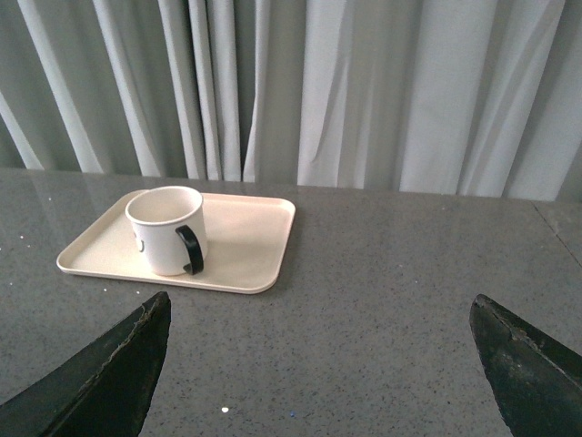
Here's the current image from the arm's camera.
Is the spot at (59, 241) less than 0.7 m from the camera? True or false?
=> True.
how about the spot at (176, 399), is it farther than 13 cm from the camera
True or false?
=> True.
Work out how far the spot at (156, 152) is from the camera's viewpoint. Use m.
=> 0.725 m.
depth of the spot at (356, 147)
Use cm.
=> 64.2 cm.
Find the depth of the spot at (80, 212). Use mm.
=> 622 mm.
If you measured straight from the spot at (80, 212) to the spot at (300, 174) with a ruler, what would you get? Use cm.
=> 39.5 cm.
